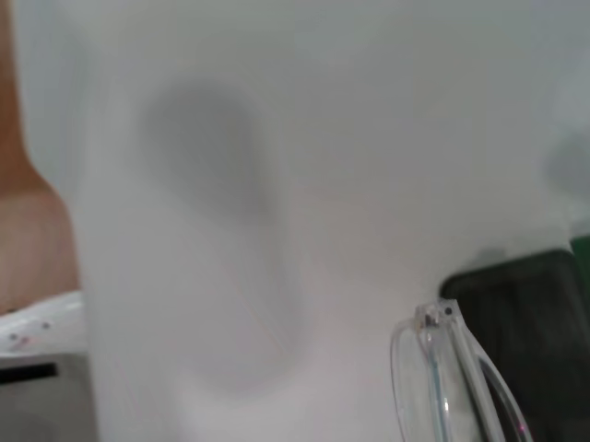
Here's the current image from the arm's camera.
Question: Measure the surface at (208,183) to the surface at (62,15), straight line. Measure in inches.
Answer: 6

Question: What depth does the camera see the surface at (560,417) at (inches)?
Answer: 10

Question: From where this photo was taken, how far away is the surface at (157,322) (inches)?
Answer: 12

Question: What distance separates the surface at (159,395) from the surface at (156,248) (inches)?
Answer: 3

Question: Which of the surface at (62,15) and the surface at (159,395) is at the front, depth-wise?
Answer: surface at (159,395)

